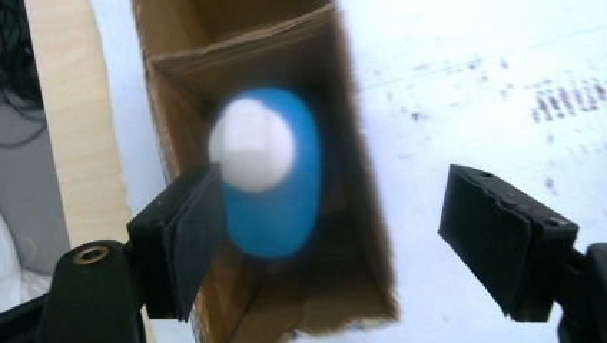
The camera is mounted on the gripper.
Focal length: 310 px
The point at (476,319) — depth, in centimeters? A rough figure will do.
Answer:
Maybe 29 centimeters.
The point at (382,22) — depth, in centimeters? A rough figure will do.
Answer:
Maybe 32 centimeters.
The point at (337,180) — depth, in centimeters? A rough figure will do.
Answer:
Maybe 30 centimeters.
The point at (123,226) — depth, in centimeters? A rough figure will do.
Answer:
Maybe 33 centimeters.
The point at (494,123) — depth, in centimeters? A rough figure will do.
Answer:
Maybe 30 centimeters.
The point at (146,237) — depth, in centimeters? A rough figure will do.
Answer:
Maybe 7 centimeters.
